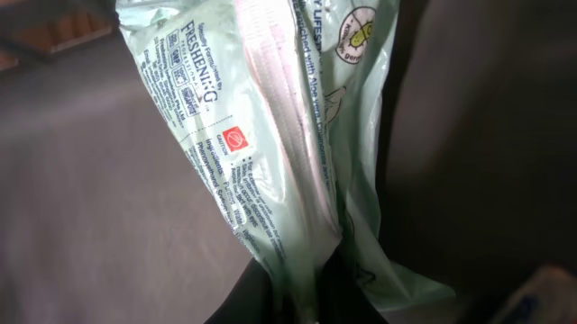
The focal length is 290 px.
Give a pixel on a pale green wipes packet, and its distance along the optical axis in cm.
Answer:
(270,135), 6.9 cm

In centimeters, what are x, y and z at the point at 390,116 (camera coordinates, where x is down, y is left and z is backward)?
(-1.7, -3.6, -10.5)

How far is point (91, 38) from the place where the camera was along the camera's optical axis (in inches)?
3.78

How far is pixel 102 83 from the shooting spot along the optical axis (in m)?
0.113

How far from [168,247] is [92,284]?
0.040m

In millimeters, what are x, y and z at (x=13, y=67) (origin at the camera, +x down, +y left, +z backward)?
(-33, 97, -101)

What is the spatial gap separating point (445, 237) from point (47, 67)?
15.8 cm

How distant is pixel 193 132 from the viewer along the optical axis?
7.1cm

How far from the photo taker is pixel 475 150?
103 mm

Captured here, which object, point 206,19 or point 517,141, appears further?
point 517,141

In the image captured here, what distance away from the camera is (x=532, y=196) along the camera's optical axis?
102 millimetres

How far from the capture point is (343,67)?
0.075 metres

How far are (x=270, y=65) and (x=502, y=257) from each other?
0.105m

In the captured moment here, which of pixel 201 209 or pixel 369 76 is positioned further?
pixel 201 209

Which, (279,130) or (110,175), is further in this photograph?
(110,175)

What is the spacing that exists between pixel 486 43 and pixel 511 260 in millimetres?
77

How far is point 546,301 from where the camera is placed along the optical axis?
0.308ft

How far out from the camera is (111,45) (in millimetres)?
102
